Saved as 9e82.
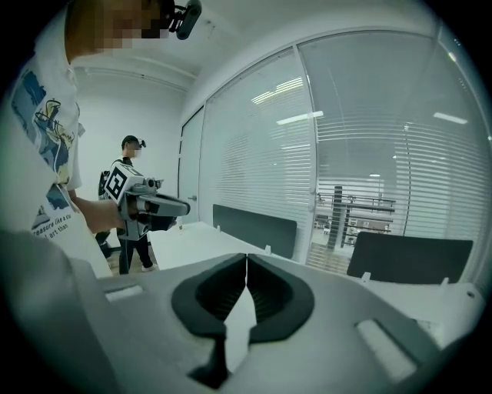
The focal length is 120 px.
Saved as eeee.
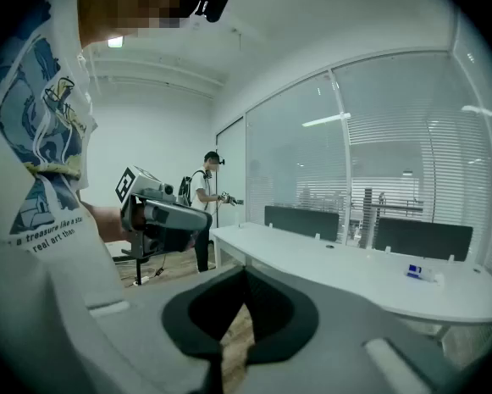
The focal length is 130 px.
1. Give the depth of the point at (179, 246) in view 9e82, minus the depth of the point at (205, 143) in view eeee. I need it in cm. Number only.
-183.1
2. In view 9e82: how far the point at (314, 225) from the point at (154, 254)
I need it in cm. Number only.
95.9
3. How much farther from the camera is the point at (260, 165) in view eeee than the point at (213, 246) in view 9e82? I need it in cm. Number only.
80.3
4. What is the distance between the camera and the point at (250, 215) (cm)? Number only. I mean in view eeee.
172.9
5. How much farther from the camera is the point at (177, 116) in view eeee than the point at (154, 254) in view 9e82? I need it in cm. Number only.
161.5
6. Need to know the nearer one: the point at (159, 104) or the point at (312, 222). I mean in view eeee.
point at (312, 222)
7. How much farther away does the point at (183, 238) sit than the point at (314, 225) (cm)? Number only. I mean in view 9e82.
28.2
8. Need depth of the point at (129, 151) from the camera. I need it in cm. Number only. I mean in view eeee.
171.7
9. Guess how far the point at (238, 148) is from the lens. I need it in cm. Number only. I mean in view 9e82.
91.6
